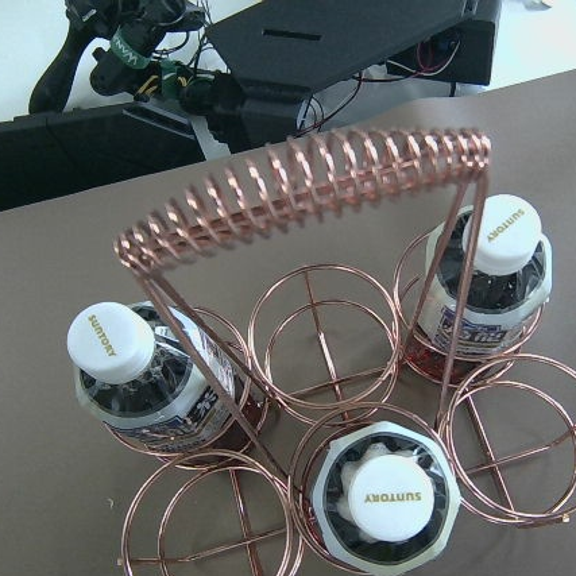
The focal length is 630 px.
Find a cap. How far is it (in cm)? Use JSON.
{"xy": [109, 340], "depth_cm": 24.8}
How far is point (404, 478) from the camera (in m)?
0.235
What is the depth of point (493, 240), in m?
0.257
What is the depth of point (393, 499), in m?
0.233
